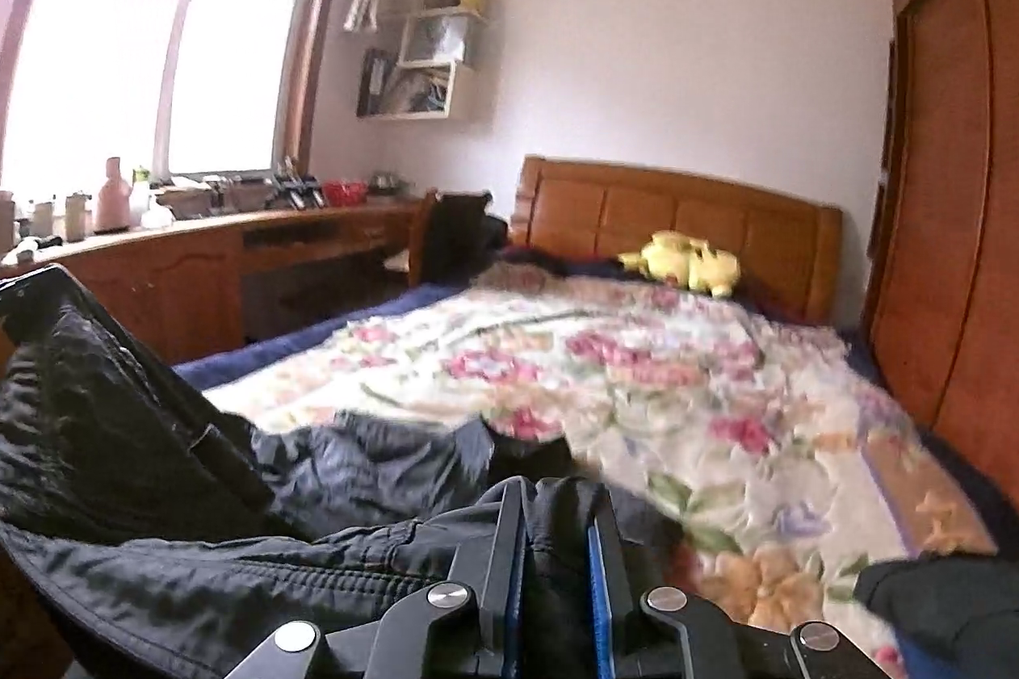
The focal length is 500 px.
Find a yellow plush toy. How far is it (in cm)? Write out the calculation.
Position in the image: (678, 259)
Opposite edges: (641, 248), (738, 277)
Size in pixels = √((738 - 641)² + (277 - 248)²) = 101 px
Real size ≈ 41.5 cm
Distance from the camera = focal length · real size / size in pixels = 500 · 41.5 / 101 = 205.4 cm
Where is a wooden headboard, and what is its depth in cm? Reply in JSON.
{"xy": [575, 208], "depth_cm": 217.4}
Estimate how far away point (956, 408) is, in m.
0.78
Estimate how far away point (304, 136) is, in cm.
186.9
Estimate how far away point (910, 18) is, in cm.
111.0
